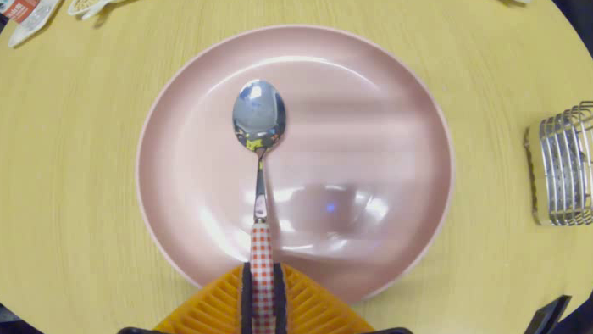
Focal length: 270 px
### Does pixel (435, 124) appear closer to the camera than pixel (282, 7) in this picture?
yep

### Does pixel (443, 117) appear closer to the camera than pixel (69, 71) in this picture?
yep

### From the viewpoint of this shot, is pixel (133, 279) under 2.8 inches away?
nope

